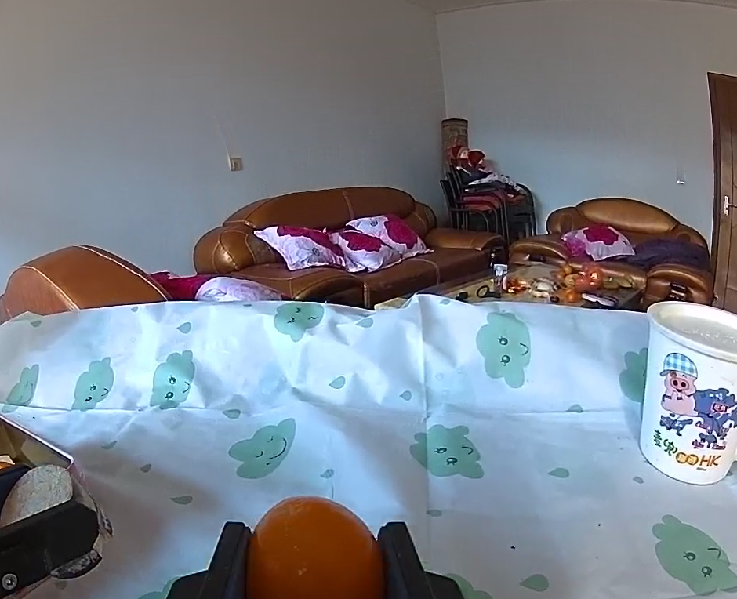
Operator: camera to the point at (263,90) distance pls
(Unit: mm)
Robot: Somewhere near 3046 millimeters.
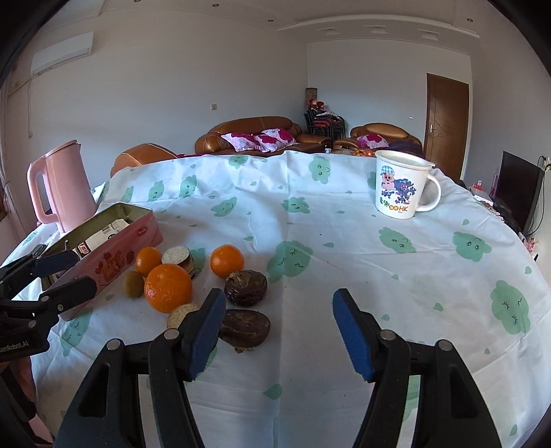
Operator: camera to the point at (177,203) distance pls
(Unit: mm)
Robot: Somewhere near 380 millimeters.
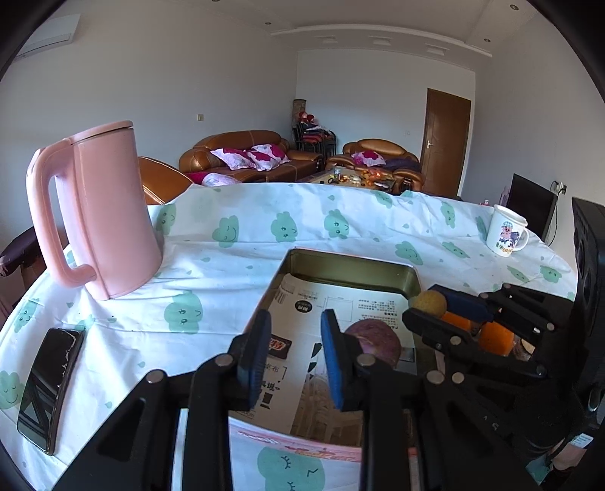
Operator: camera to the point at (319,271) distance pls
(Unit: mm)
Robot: Somewhere near 279 millimeters.
